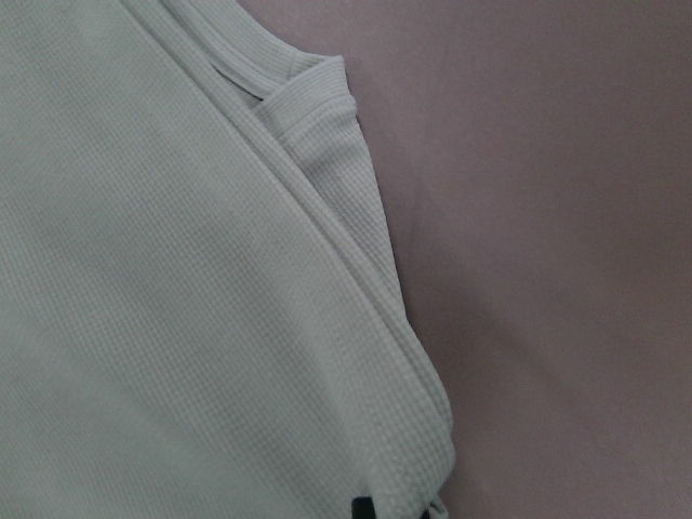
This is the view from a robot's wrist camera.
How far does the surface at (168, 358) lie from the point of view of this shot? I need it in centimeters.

19.5

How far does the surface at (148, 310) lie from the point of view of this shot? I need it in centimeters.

20.0

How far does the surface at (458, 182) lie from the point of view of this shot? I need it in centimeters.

20.3

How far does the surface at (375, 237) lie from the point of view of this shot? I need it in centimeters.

20.0

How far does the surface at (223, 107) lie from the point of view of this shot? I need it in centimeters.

20.9

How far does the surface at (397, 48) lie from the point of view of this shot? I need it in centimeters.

20.8

